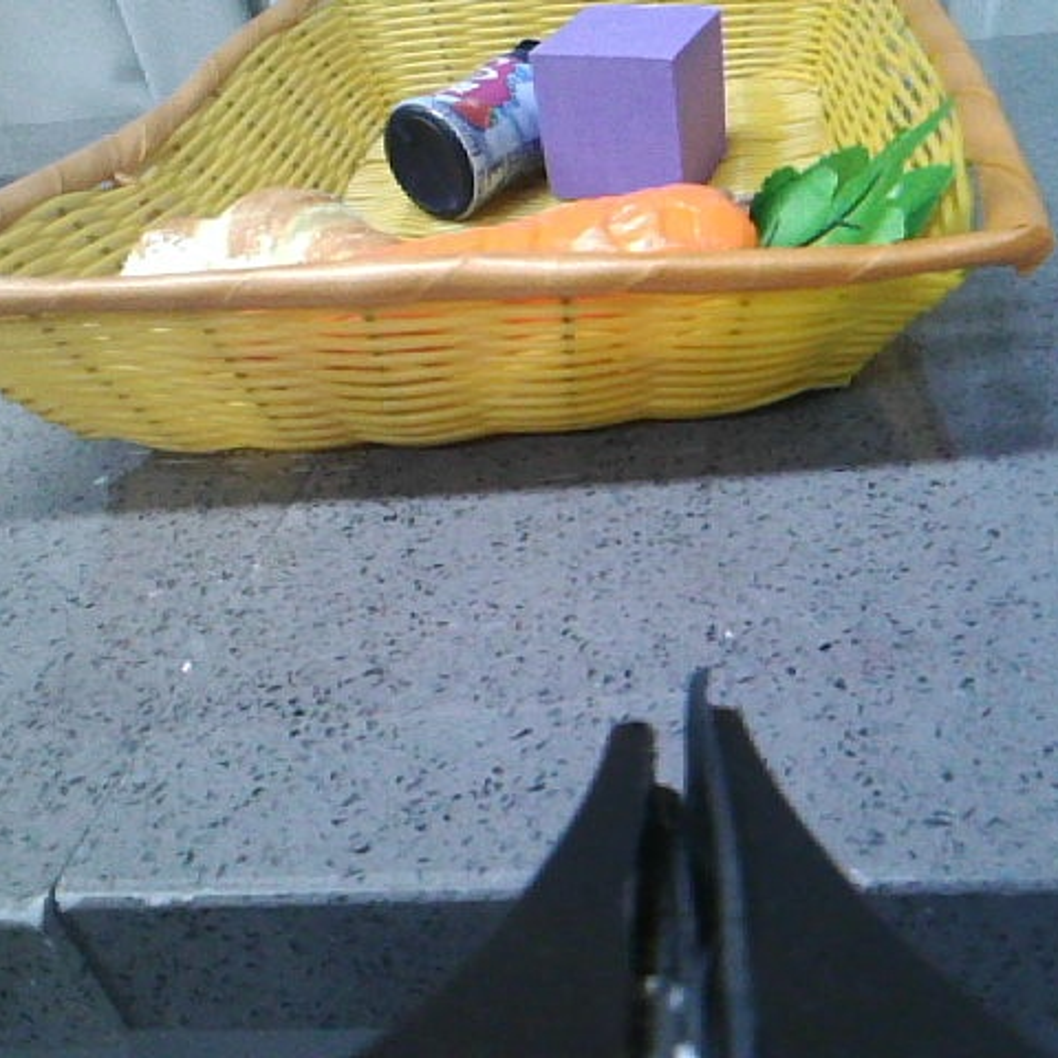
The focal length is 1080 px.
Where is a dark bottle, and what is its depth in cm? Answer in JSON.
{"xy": [455, 150], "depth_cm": 42.6}
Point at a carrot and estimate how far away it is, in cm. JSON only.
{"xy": [591, 228], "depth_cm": 26.3}
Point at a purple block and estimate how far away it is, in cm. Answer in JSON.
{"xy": [631, 95], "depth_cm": 41.4}
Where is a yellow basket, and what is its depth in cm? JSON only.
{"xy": [514, 353], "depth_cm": 26.1}
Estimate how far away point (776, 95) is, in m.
0.528
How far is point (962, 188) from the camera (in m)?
0.277
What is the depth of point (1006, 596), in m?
0.228
